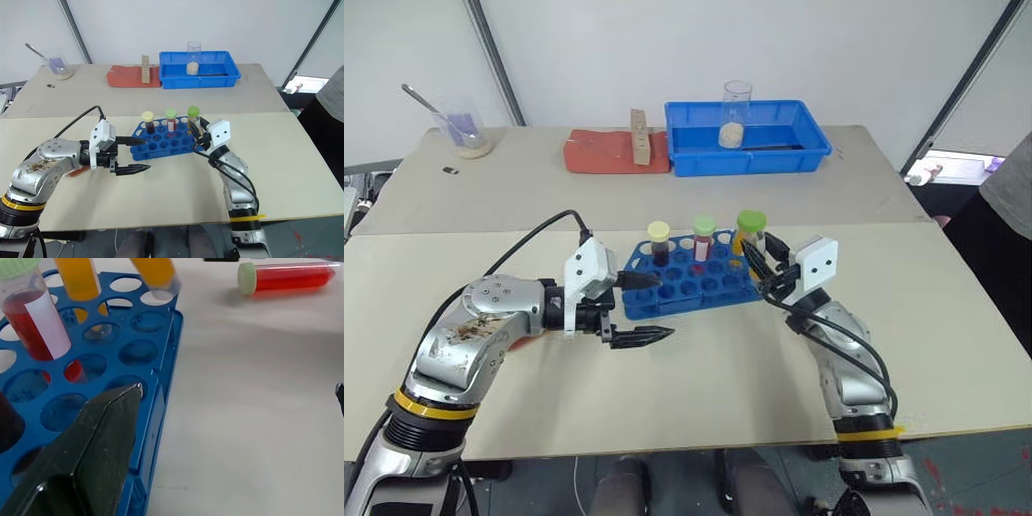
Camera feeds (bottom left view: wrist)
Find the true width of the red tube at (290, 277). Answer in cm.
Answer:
approximately 3.0 centimeters
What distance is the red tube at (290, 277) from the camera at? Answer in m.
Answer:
approximately 0.324 meters
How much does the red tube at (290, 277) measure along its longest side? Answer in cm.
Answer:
approximately 10.7 centimeters
